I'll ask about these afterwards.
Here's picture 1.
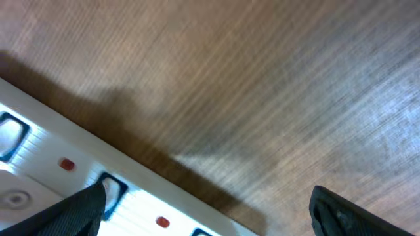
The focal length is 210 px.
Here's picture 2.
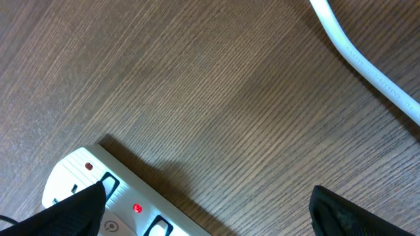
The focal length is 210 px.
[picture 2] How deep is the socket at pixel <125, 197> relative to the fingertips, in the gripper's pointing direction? Around 0.048 m
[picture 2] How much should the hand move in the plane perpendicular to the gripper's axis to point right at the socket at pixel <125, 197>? 0.063 m left, 0.051 m down
